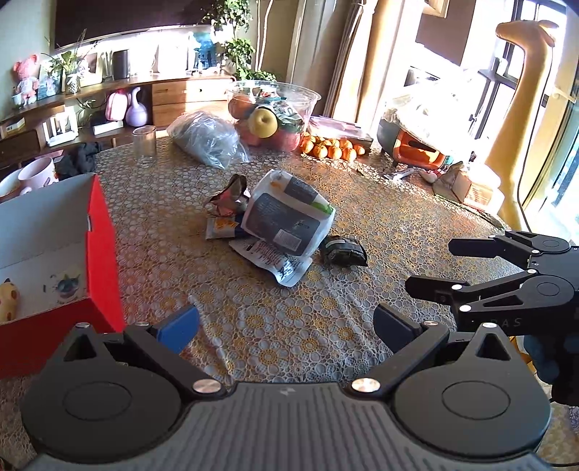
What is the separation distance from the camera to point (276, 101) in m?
0.629

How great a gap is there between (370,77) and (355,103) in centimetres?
20.8

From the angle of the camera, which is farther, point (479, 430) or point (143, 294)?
point (143, 294)

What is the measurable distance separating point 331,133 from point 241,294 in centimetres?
54.1

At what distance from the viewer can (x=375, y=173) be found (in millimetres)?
642

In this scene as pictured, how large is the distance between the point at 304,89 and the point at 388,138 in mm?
264

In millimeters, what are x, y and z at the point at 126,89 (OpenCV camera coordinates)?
(-1007, -949, 1281)

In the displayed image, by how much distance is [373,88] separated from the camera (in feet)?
4.920

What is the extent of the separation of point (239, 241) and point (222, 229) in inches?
1.15

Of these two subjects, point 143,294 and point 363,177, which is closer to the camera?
point 143,294

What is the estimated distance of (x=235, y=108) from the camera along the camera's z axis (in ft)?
1.925

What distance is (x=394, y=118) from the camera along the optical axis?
0.601 meters

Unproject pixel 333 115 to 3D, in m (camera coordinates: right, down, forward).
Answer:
(0.293, -0.795, 1.575)

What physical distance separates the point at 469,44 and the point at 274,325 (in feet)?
8.413

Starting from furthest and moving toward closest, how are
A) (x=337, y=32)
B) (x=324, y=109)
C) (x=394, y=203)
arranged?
(x=324, y=109) > (x=337, y=32) > (x=394, y=203)

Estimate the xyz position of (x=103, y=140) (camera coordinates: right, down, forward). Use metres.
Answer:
(-1.184, -0.652, 1.365)

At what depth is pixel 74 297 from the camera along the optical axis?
0.741 ft

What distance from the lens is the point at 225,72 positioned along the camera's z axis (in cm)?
154.1

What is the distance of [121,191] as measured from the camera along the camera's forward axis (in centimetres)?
44.1

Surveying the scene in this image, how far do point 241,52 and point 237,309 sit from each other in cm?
176.8

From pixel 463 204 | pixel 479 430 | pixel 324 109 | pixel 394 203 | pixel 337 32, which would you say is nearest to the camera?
pixel 479 430

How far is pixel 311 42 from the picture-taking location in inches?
54.60

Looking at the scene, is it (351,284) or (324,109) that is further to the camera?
(324,109)
